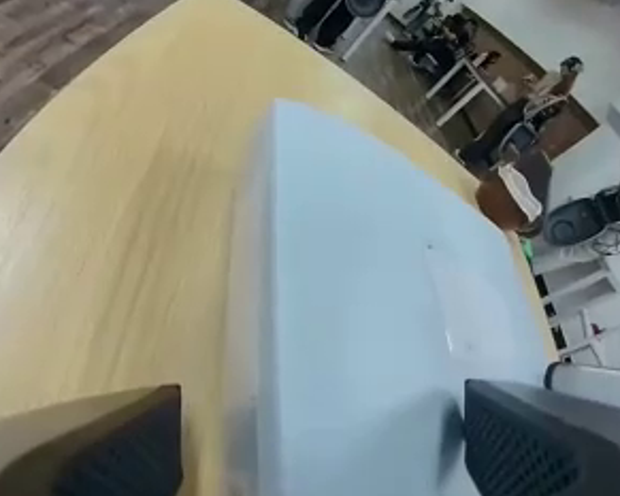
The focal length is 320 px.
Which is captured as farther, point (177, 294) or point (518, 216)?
point (518, 216)

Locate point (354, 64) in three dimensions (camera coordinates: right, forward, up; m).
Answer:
(0.412, 2.806, 1.772)

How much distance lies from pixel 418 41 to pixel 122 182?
18.103 feet

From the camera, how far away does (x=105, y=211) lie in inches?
5.43

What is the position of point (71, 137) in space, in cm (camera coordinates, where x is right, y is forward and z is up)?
(-12.3, 14.1, 5.5)

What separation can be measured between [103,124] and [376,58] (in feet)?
13.205

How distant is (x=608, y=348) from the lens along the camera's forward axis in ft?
6.180

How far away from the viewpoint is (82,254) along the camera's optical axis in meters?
0.123

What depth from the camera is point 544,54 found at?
3384mm

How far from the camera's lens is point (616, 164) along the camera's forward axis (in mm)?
2268

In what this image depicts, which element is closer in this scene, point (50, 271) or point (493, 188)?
point (50, 271)

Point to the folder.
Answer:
[363, 313]

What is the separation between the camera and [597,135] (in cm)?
249.4

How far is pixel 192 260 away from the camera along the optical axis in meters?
0.154

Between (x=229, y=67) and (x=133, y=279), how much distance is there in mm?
204

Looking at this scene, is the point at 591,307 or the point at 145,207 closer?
the point at 145,207

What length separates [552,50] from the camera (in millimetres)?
3278

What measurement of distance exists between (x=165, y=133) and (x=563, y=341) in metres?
3.421
